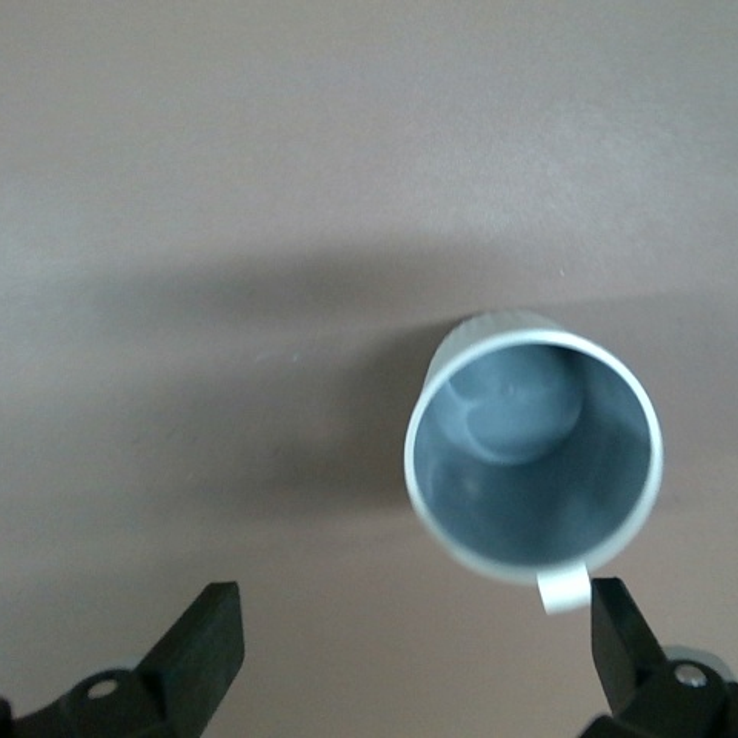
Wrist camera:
**How far are the tips of the gripper jaws from the cup? A rough figure will do. Reply in plain English.**
Measured from the fingertips, the cup is 14 cm away.

